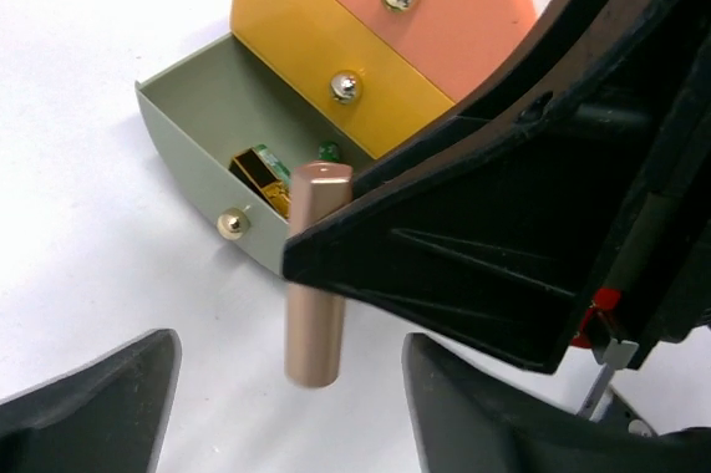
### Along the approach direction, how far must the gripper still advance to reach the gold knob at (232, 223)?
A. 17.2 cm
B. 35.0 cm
A

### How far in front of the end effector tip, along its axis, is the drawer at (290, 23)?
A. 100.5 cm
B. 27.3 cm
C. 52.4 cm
B

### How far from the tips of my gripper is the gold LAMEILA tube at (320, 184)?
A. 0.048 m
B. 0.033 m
A

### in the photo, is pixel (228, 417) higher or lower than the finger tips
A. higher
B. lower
B

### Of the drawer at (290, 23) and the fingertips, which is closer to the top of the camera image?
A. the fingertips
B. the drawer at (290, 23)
B

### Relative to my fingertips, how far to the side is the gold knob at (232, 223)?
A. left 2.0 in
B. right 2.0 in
A

